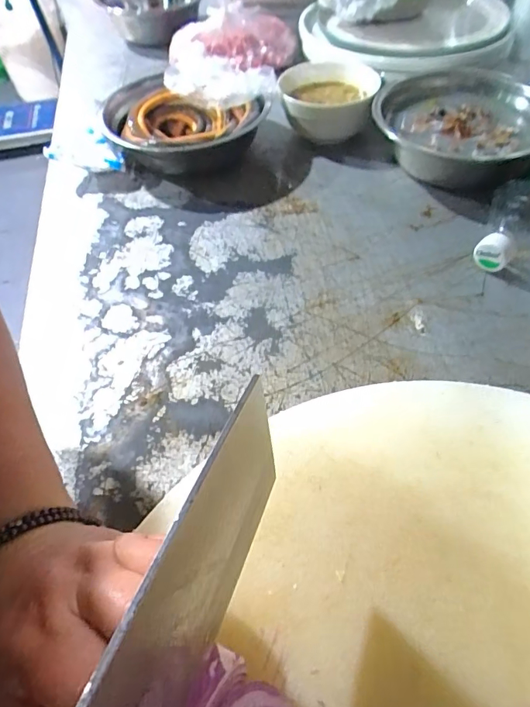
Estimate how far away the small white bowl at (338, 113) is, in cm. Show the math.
Edge pixels: (277, 85), (381, 85)
Physical size ≈ 13.3 cm
Size in pixels = 381 - 277 = 104 px
Focal length ≈ 450 px
Depth = focal length * physical size / size in pixels = 450 * 13.3 / 104 = 57.5 cm
